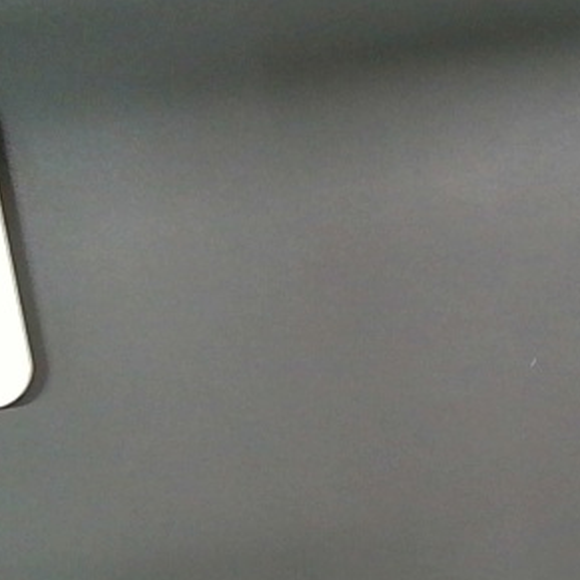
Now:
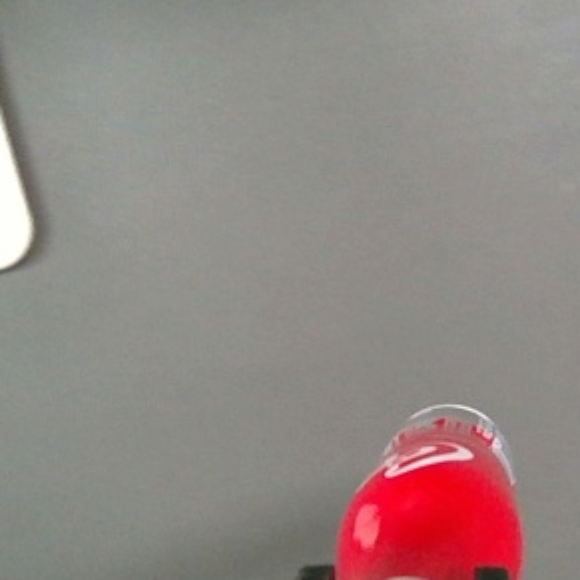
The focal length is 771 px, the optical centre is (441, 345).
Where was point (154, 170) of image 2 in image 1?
[151, 325]
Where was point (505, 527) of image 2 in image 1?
moved
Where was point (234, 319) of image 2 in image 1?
[216, 466]
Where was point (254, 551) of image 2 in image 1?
out of view
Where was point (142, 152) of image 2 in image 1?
[141, 308]
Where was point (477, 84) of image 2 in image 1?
[455, 265]
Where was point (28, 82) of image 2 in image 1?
[41, 239]
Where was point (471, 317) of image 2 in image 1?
[438, 477]
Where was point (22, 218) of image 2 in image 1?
[25, 361]
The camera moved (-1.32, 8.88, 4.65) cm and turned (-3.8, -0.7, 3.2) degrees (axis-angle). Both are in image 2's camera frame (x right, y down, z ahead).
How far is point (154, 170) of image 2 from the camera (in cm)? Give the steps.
Same point in image 1: (151, 325)
Lens distortion: small
Corrected for the turn = (151, 325) rotated by (3.8, 0.7, -3.2) degrees = (159, 290)
Disparity in y = 290 - 170 = 120 px
Pixels from centre = 290 - 345 = -55 px
Depth = (focal length * move down - pixels from centre * move ahead) / disparity = (771 * 8.88 - (-55) * 4.65) / 120 = (6846.48 - (-255.75)) / 120 = 7102.23 / 120 = 59.2 cm
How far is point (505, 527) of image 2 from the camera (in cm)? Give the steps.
Same point in image 1: it moved, so can't triangulate
Estimated depth ~ 19.9 cm
